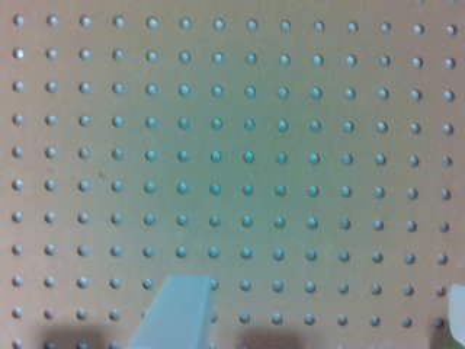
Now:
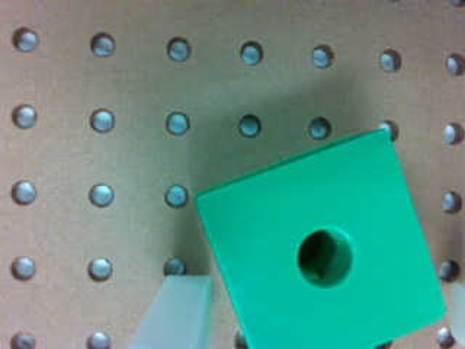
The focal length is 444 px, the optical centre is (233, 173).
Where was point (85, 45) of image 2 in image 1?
[401, 292]
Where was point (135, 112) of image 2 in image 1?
[422, 320]
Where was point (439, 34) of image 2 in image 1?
out of view
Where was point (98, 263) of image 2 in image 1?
out of view
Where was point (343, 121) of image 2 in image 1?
out of view
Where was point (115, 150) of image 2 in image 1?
[413, 337]
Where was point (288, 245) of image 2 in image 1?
out of view
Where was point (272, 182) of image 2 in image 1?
out of view
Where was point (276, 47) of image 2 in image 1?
out of view
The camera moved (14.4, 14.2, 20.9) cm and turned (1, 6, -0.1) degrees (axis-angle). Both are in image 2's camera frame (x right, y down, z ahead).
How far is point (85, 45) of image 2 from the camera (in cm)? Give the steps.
In image 1: (401, 292)
Lens distortion: small
Without the rotation = (401, 292) rotated by (-1, -6, 0.1) degrees = (350, 297)
Shift in x = 350 - 85 = 265 px
Pixels from centre = 350 - 233 = 117 px
Depth = (focal length * move right - pixels from centre * move ahead) / shift = (444 * 14.4 - 117 * 20.9) / 265 = (6393.6 - 2445.3) / 265 = 3948.3 / 265 = 14.9 cm
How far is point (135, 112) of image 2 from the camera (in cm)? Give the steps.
In image 1: (422, 320)
Lens distortion: small
Without the rotation = (422, 320) rotated by (-1, -6, 0.1) degrees = (370, 323)
Shift in x = 370 - 135 = 235 px
Pixels from centre = 370 - 233 = 137 px
Depth = (focal length * move right - pixels from centre * move ahead) / shift = (444 * 14.4 - 137 * 20.9) / 235 = (6393.6 - 2863.3) / 235 = 3530.3 / 235 = 15.0 cm
